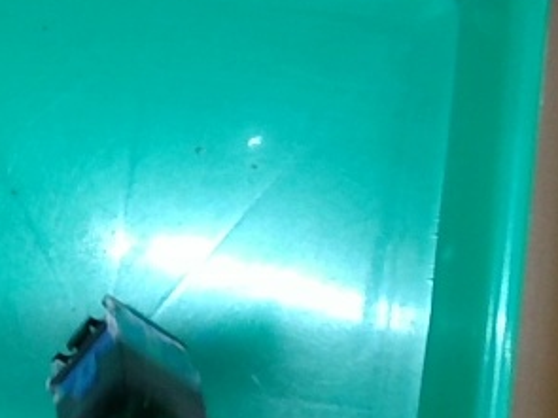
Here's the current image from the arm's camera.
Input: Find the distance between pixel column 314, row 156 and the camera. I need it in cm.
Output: 25.7 cm.
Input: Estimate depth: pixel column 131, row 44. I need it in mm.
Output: 257 mm.
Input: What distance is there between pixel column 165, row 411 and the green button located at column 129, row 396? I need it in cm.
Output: 1.1 cm.
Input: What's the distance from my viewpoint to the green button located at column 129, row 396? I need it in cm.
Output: 19.1 cm.
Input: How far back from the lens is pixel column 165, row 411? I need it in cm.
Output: 19.4 cm.
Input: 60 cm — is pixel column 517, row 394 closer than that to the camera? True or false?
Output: True.
